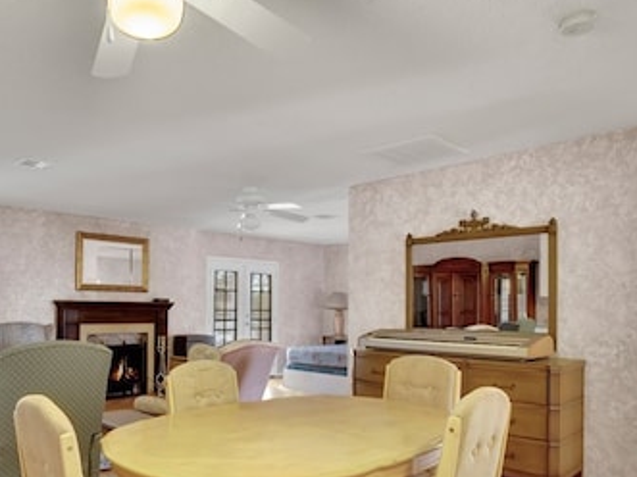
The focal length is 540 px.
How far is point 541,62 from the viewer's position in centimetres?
272

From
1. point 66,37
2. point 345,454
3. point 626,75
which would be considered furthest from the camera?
point 626,75

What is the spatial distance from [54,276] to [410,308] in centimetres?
413

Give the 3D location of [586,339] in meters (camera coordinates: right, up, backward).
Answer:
(1.72, -0.69, -3.78)

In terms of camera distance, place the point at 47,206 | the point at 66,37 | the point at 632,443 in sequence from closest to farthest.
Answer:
1. the point at 66,37
2. the point at 632,443
3. the point at 47,206

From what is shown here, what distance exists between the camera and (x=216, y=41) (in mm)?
2352

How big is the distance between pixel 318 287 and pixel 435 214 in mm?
5433

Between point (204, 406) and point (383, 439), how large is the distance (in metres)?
0.92

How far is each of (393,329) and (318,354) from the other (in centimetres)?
319

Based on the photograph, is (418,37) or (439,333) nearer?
(418,37)

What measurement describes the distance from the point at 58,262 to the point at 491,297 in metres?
4.75

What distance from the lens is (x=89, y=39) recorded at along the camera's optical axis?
2273mm

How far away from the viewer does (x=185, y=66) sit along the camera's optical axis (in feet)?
8.40

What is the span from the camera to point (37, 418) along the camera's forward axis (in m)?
1.25

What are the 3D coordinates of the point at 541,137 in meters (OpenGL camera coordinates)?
(1.41, 0.62, -3.87)

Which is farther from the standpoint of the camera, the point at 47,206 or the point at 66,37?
the point at 47,206

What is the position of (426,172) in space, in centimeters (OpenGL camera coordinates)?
(83, 50, -463)

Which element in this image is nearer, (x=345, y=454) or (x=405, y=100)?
(x=345, y=454)

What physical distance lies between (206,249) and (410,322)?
4235 millimetres

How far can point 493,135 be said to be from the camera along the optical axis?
3.77 m

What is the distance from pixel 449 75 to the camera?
2808mm

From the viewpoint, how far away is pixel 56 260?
6.07 meters

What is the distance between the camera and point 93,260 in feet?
21.1
